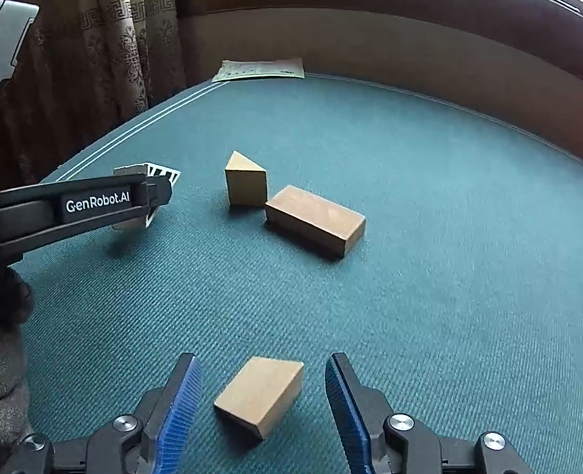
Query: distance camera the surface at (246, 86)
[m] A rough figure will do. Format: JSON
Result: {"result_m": 0.45}
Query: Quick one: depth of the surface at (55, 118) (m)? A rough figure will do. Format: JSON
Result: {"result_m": 0.66}
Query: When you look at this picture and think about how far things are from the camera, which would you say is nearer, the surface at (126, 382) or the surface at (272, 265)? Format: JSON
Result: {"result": "surface at (126, 382)"}
